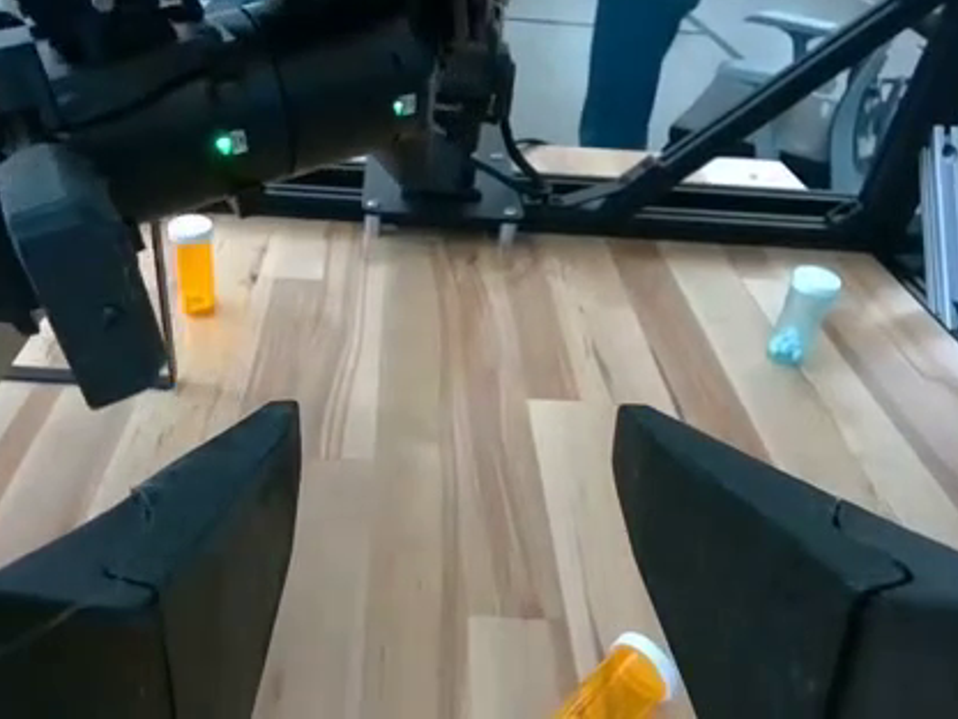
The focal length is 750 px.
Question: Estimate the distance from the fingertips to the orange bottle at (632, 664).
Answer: ~22.6 centimeters

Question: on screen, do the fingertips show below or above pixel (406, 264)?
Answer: below

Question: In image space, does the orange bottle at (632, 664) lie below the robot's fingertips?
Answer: yes

